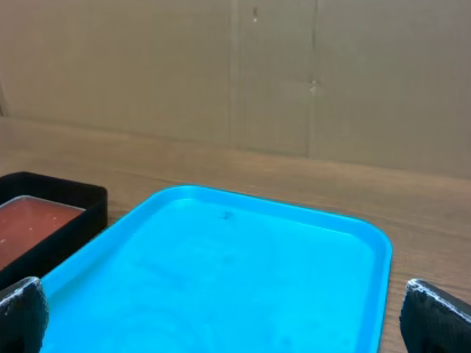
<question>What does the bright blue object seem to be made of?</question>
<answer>It looks like it's made of smooth plastic.</answer>
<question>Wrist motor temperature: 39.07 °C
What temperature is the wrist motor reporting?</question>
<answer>39.07 °C</answer>
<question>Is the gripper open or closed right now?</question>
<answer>The gripper is open, with its two fingers far apart at either side of the view.</answer>
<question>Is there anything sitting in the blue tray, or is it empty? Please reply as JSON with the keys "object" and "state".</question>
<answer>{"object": "blue tray", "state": "empty, as far as can be seen"}</answer>
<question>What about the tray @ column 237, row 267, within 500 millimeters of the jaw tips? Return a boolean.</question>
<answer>True</answer>
